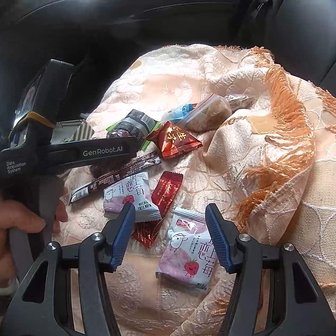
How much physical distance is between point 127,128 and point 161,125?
0.169 feet

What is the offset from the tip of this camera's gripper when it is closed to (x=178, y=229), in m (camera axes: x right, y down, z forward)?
(0.008, 0.024, 0.020)

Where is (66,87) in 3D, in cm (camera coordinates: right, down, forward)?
(-8.6, -6.7, 10.0)

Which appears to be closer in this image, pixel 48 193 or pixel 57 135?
pixel 48 193

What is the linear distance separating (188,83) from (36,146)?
1.154ft

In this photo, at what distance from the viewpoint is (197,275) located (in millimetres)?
121

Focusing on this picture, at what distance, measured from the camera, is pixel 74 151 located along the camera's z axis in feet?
0.342

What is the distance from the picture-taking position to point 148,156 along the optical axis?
0.683ft

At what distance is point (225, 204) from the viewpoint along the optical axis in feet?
0.538

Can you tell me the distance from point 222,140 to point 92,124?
10.30 inches

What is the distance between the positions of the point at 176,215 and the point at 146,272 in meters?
0.072

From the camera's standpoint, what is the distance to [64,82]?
0.097 meters

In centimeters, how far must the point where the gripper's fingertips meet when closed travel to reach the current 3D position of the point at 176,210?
3.0

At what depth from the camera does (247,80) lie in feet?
0.654

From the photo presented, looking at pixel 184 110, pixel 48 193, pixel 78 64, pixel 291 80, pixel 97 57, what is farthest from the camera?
pixel 97 57

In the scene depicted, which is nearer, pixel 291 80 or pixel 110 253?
pixel 110 253

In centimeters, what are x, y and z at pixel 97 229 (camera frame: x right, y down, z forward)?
(-8.8, 7.6, 17.3)

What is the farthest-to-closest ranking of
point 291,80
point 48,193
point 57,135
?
point 57,135 > point 291,80 > point 48,193

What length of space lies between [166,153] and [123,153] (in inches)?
2.07

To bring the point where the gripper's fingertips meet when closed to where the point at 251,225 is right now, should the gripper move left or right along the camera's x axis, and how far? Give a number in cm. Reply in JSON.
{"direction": "right", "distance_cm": 5.2}

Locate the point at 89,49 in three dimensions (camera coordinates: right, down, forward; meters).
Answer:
(-0.343, -0.515, 0.481)

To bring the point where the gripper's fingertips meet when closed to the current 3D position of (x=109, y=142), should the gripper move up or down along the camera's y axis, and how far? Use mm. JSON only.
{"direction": "up", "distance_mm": 60}

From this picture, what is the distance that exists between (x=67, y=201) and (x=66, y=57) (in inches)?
20.22

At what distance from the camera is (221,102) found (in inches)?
6.84

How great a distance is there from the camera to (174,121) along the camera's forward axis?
0.753 feet

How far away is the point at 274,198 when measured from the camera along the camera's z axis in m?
0.072
